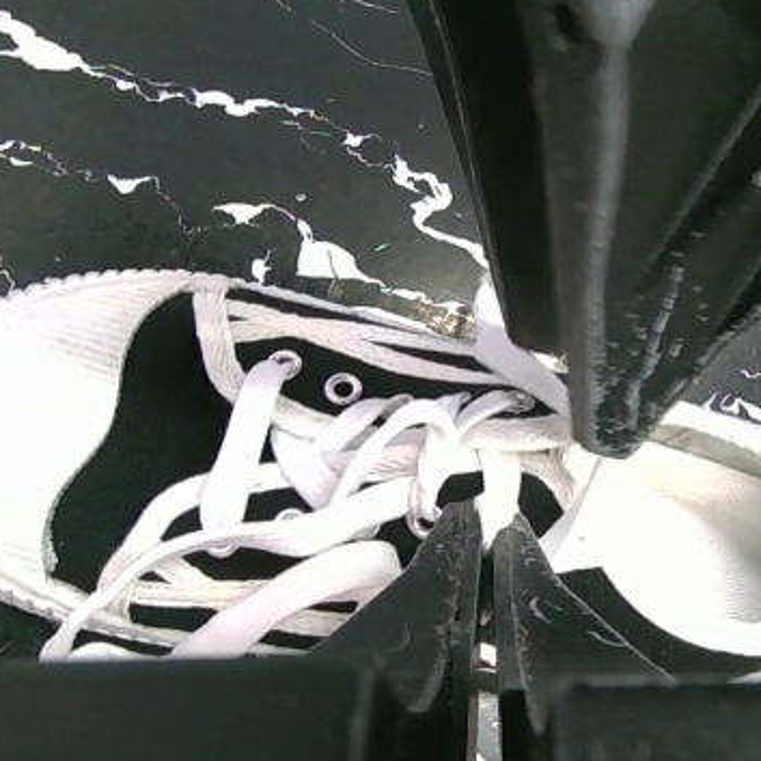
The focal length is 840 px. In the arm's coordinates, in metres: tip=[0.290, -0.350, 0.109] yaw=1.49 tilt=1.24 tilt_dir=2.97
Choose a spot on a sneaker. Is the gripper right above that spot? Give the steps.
Sneaker: at (192, 464)
Going straight down, the gripper lands at: (489, 537)
Error right in the picture ≈ -0.058 m
Error up in the picture ≈ 0.022 m
Picture right, in the arm's axes = (cos(yaw), sin(yaw)) = (cos(1.49), sin(1.49)) = (0.081, 0.997)
Picture up, in the arm's axes = (-sin(yaw), cos(yaw)) = (-0.997, 0.081)
Move = error right × picture right + error up × picture up = -0.058 × (0.081, 0.997) + 0.022 × (-0.997, 0.081) = (-0.027, -0.056) m
Goal = tip + move = (0.290, -0.350) + (-0.027, -0.056) = (0.263, -0.406) m
Length of the move = √((-0.027)² + (-0.056)²) = 0.062 m
Lined up (within 0.02 m)? 0.062 ≥ 0.02, so no
